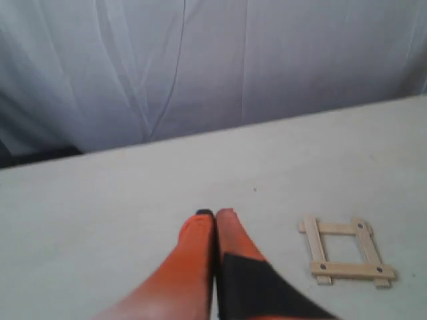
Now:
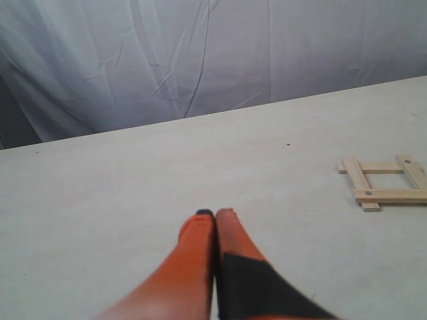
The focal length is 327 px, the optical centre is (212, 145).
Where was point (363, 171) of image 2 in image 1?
[321, 233]
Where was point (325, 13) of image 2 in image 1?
[302, 35]
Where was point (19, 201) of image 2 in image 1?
out of view
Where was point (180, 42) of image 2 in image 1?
[152, 57]
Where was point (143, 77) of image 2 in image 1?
[111, 89]
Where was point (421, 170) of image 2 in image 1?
[372, 234]
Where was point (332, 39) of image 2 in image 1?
[306, 59]
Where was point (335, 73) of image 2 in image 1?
[305, 90]
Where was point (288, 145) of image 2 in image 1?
[254, 190]
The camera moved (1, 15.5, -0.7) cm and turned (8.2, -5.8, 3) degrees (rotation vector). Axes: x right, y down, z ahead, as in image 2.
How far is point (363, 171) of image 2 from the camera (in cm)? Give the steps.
Same point in image 1: (321, 233)
Lens distortion: small
With the camera's turn undone = (321, 233) rotated by (-8.2, 5.8, -3) degrees = (372, 283)
Parallax in y = 283 − 171 = 112 px
Pixels from centre = 283 − 145 = 138 px
Depth = (focal length × move down − pixels from centre × move ahead) ÷ parallax = (327 × 15.5 − 138 × (-0.7)) ÷ 112 = (5068.5 − (-96.6)) ÷ 112 = 5165.1 ÷ 112 = 46.1 cm
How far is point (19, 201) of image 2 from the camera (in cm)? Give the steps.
Same point in image 1: out of view, so can't triangulate
Depth by eye ≈ 48.0 cm
